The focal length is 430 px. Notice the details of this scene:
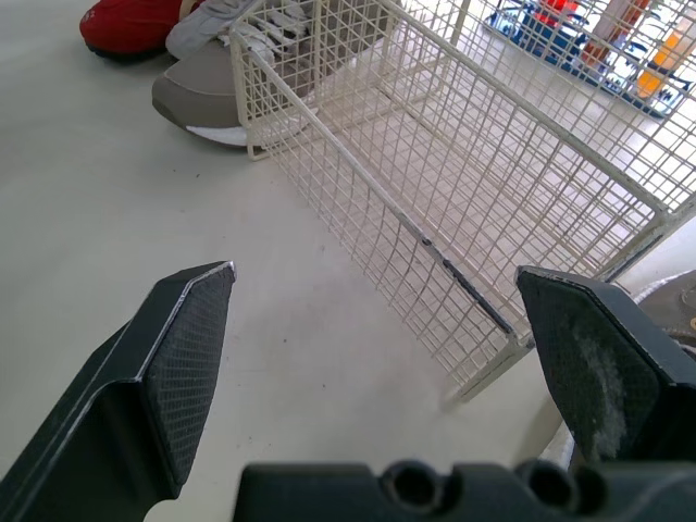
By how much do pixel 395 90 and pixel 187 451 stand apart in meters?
0.382

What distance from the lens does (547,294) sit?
0.289 ft

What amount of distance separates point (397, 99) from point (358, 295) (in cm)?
21.0

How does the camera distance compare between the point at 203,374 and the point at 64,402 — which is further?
the point at 203,374

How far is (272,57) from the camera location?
11.95 inches

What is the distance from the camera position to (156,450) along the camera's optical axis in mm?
64

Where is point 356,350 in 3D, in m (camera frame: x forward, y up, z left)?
(0.259, -0.054, -0.004)

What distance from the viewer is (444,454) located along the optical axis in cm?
22.8

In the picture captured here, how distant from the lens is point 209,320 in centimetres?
8.6

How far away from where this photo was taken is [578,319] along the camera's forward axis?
0.249 feet

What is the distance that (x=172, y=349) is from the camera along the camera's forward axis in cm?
6.7

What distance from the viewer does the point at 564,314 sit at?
0.080m

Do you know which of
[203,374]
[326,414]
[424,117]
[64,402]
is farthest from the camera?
[424,117]

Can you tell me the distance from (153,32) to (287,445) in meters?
0.380

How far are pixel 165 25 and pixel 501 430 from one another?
43.5 centimetres

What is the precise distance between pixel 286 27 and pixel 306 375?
0.770 ft

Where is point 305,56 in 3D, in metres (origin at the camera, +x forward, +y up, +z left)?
(0.320, 0.157, 0.034)

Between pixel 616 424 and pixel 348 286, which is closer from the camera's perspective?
pixel 616 424

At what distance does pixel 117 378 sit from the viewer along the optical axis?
58 mm

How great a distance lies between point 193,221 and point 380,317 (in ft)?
0.501

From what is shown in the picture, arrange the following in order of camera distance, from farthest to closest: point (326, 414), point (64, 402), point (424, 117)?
point (424, 117) → point (326, 414) → point (64, 402)

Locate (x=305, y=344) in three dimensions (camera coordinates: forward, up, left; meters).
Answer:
(0.260, -0.050, 0.027)
